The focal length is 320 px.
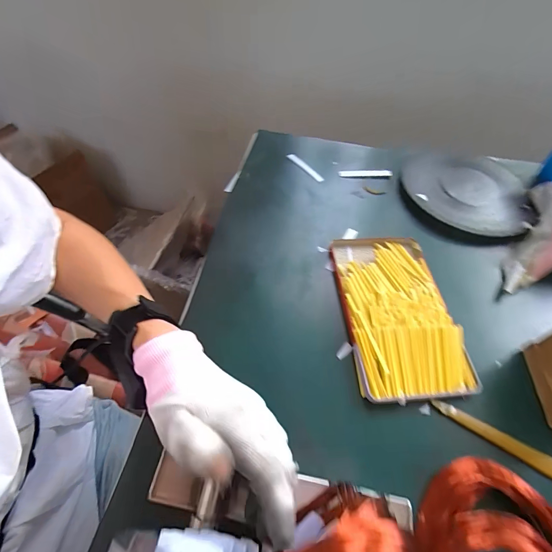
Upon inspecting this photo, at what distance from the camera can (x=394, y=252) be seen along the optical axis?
0.413 metres

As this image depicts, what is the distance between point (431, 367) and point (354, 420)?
94 millimetres

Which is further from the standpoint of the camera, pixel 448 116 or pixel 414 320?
pixel 448 116

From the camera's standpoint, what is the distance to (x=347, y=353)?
13.45 inches

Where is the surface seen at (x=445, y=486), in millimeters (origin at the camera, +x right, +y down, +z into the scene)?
(141, 176, 267)

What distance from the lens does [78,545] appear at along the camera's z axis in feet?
1.157

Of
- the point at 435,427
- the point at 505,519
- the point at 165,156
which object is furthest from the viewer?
the point at 165,156

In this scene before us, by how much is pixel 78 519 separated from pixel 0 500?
0.202 meters

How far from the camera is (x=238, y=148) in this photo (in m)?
0.888

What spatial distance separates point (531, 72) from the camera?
770 mm

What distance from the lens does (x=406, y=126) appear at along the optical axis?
0.920 m

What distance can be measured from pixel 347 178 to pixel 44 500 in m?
0.547

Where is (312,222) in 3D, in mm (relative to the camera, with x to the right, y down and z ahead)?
(50, -75, 444)

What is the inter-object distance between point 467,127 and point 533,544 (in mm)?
969

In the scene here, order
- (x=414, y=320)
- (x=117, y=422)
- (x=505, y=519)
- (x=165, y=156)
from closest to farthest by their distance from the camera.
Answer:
(x=505, y=519)
(x=414, y=320)
(x=117, y=422)
(x=165, y=156)

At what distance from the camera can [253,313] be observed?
372mm

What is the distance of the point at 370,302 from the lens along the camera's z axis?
0.362 m

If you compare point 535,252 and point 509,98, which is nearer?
point 535,252

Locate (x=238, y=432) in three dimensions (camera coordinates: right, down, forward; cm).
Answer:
(-2.4, 9.8, 20.2)

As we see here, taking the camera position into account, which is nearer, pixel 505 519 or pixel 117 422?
pixel 505 519

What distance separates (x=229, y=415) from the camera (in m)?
0.210

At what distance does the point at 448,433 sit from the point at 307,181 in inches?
14.61

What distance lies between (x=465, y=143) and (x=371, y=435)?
949mm
